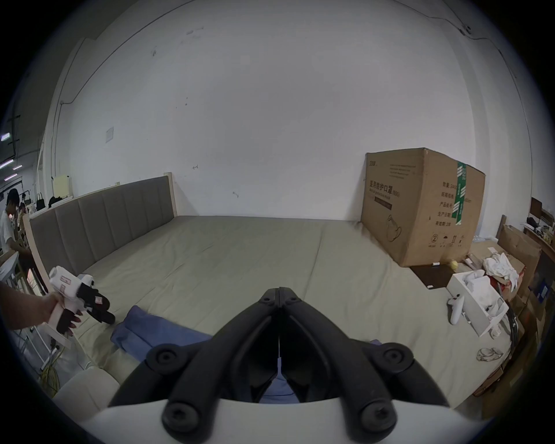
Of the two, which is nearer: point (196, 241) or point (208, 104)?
point (196, 241)

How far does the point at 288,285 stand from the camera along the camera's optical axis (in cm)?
50.5

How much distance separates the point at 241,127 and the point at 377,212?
40.70 inches

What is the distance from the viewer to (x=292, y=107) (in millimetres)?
917

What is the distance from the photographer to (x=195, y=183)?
117.7 cm

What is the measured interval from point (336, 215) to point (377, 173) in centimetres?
41.4

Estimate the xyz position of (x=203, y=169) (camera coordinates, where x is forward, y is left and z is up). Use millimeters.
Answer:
(1131, 567, 403)

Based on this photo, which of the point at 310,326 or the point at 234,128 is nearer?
the point at 310,326

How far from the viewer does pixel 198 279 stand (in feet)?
1.68

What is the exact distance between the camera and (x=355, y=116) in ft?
2.88

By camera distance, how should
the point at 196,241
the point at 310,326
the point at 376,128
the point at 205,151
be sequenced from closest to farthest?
the point at 310,326 → the point at 196,241 → the point at 376,128 → the point at 205,151

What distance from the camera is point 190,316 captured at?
0.36 m

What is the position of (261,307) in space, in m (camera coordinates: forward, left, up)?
(0.085, 0.009, -0.048)

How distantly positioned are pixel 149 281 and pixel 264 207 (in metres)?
0.87

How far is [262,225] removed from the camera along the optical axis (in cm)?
100.9

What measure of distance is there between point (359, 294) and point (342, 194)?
781 millimetres

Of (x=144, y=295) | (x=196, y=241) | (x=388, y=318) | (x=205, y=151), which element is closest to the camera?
(x=388, y=318)

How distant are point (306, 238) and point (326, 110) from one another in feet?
2.78

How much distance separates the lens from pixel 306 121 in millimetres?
942

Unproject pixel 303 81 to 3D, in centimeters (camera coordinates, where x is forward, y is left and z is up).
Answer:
(83.7, -18.1, 96.1)

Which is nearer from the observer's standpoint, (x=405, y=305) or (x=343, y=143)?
(x=405, y=305)

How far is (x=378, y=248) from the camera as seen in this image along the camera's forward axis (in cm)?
72.1

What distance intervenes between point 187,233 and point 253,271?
1.868ft
